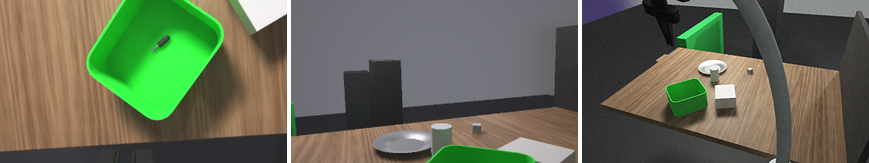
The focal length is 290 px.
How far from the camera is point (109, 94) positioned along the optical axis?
1.639 ft

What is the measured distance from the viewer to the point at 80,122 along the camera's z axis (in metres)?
0.514

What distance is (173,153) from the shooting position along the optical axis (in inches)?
52.71

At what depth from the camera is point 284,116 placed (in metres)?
0.445

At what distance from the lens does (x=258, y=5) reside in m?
0.388

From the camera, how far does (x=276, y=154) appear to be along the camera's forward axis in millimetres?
1248
